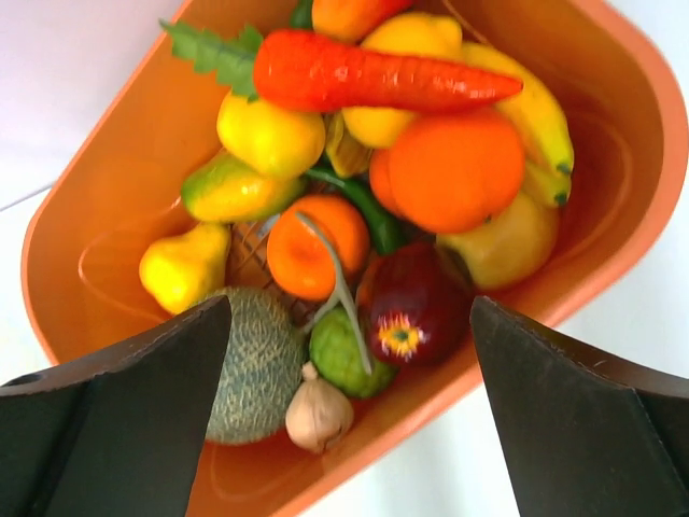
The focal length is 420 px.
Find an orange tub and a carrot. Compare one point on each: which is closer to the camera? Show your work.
Orange tub: at (97, 215), depth ≈ 33.8 cm
Carrot: at (377, 75), depth ≈ 19.1 cm
Comparison: 19.1 < 33.8
Closer: carrot
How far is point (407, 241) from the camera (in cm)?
30.7
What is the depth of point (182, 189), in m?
0.355
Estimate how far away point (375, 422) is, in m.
0.245
